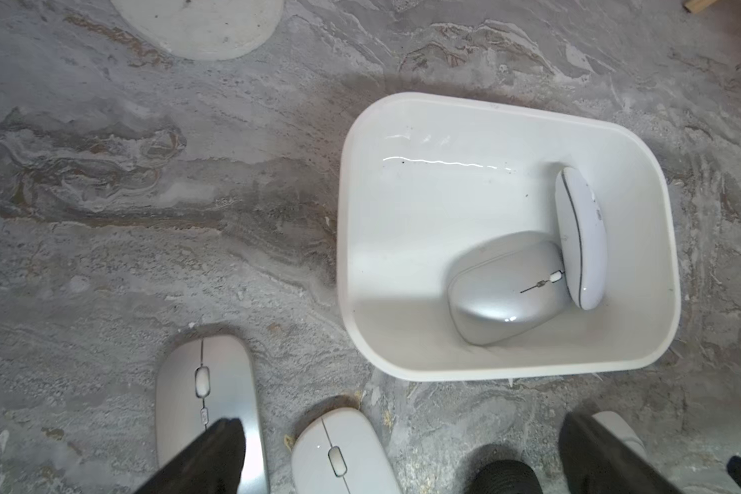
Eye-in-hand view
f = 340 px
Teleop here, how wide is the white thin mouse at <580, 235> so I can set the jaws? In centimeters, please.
That'd be about 3.7 centimeters.
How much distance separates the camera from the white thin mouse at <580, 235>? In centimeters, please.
The white thin mouse at <580, 235> sits about 27.0 centimeters away.
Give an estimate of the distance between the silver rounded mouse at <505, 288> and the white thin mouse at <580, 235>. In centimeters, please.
7.5 centimeters
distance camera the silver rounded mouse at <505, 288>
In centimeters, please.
Somewhere near 25.8 centimeters.
